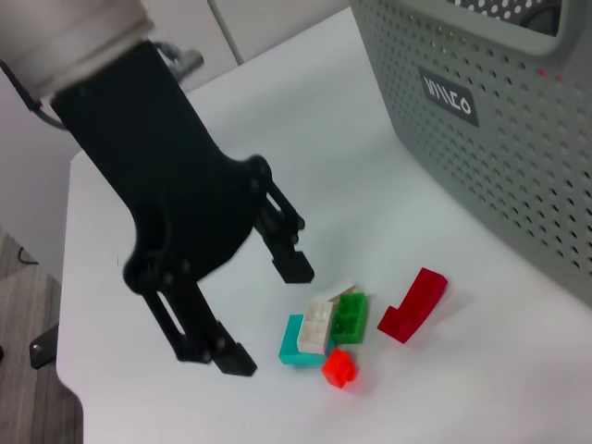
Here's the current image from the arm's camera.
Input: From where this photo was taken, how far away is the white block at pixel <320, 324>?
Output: around 33.2 cm
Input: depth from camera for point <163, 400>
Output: around 36.7 cm
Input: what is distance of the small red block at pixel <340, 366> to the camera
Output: around 31.3 cm
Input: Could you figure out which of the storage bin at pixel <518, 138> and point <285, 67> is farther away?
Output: point <285, 67>
